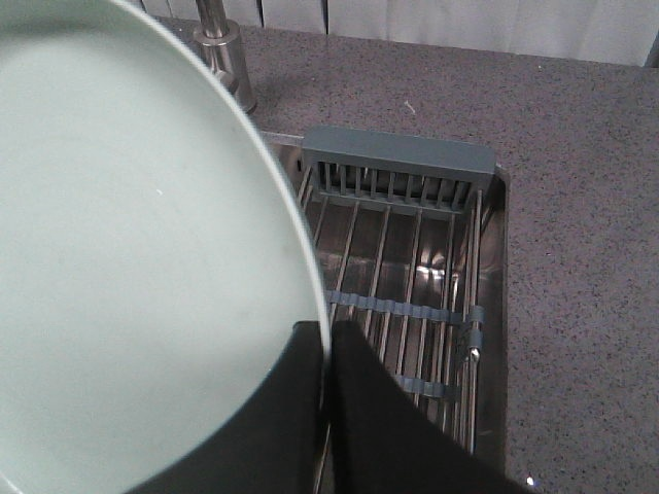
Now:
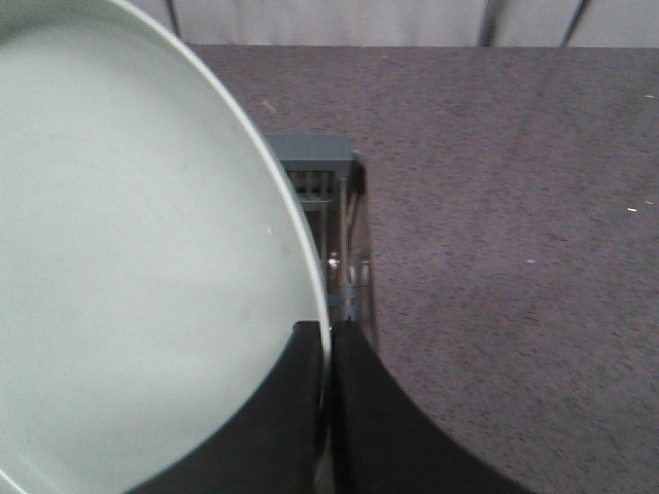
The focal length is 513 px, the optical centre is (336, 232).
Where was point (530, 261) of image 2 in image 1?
out of view
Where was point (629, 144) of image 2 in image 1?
out of view
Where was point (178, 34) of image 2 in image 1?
[325, 24]
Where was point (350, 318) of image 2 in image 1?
[476, 345]
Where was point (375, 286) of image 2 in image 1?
[508, 315]
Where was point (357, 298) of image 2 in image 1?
[485, 323]
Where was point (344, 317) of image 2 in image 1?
[469, 342]
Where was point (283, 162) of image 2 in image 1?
[419, 167]
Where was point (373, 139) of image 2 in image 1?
[519, 155]
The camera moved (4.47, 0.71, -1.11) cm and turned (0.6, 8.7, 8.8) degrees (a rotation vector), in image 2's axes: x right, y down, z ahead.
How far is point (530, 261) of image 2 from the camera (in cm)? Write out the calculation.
Same point in image 1: out of view, so can't triangulate
Depth ≈ 42.0 cm
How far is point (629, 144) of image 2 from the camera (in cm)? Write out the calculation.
Same point in image 1: out of view, so can't triangulate
Depth ≈ 49.7 cm
